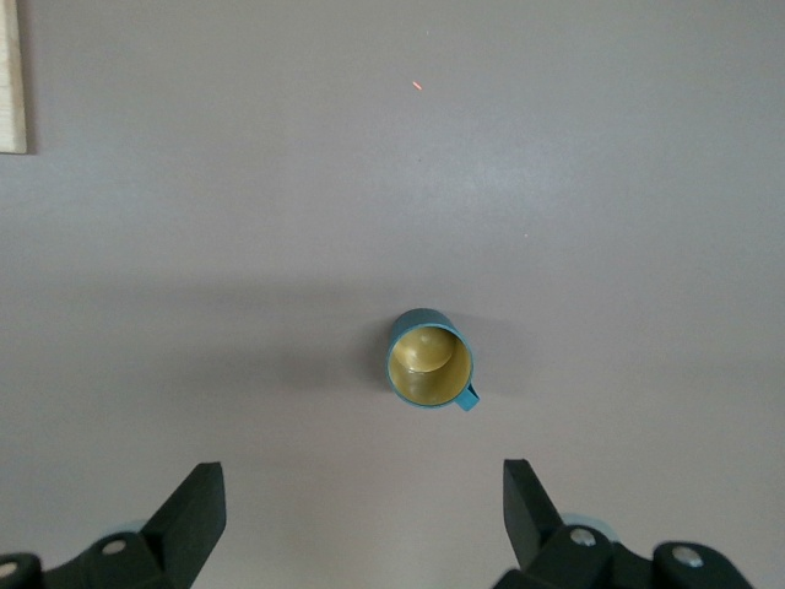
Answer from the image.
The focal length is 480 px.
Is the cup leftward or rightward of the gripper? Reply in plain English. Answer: In the photo, the cup is found to the right of the gripper.
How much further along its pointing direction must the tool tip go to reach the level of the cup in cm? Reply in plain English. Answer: Projected onto the approach axis, the distance from the fingertips to the cup comes to 36.3 centimeters.
